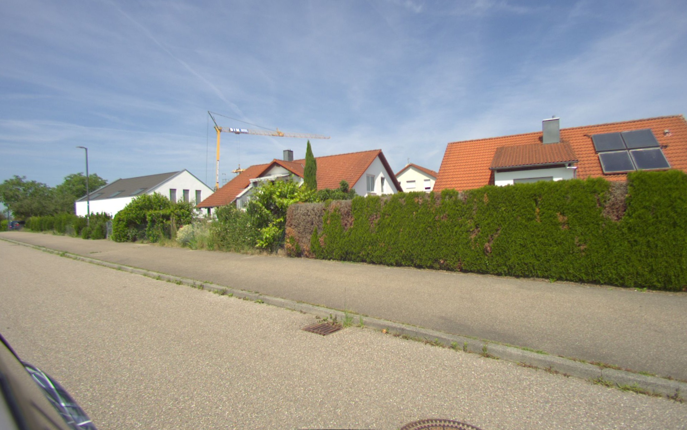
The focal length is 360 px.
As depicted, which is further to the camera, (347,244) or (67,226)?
(67,226)

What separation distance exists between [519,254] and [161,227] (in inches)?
675

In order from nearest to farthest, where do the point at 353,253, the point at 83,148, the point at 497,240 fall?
the point at 497,240, the point at 353,253, the point at 83,148

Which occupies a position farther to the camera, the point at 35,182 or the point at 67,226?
the point at 35,182

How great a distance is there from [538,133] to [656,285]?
60.8 ft

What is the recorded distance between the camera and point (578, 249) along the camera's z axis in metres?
6.21

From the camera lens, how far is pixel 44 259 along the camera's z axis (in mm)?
14638

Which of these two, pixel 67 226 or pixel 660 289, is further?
pixel 67 226

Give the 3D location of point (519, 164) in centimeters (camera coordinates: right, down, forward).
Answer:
(849, -225, 1674)

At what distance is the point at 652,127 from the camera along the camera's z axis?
18.5 meters

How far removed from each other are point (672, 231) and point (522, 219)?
211 centimetres

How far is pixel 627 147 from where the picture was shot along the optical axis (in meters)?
17.7

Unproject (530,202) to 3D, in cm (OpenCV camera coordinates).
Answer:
(366, -20, 679)

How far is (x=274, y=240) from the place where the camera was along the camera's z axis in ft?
39.1

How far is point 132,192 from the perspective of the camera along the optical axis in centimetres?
3761

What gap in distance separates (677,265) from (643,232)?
611 mm

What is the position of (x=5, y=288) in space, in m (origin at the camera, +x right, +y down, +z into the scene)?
(-7.66, 1.67, 8.20)

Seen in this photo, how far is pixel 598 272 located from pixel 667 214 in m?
1.29

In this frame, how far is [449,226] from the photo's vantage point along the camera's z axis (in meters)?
7.74

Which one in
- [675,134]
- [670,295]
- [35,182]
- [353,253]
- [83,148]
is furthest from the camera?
[35,182]

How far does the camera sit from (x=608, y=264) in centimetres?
591

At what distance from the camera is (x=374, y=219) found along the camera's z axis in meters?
9.09

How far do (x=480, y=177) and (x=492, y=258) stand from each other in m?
13.8
